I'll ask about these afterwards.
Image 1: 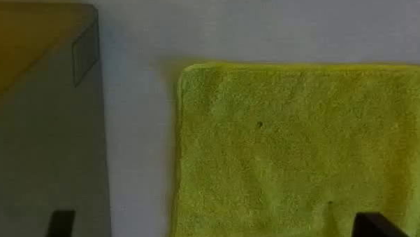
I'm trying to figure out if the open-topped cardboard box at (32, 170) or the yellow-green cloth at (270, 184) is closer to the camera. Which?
the open-topped cardboard box
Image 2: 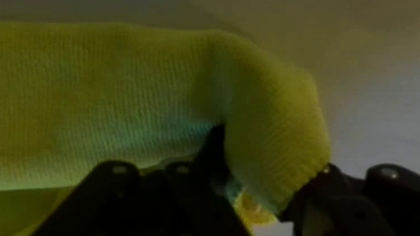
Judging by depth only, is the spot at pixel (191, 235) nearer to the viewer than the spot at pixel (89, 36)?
yes
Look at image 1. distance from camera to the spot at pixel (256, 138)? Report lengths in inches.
19.9 in
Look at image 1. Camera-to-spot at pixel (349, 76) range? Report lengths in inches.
18.6 in
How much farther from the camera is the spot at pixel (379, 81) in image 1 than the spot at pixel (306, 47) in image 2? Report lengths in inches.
12.3 in
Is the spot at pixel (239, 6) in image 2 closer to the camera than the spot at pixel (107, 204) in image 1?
yes
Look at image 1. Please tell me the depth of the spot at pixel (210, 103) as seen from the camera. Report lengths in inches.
19.4 in
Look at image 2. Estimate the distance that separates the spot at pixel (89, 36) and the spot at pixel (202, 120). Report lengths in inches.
1.9 in
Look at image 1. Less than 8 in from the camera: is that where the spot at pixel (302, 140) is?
no
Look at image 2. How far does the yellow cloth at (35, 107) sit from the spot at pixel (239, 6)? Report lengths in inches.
3.3 in
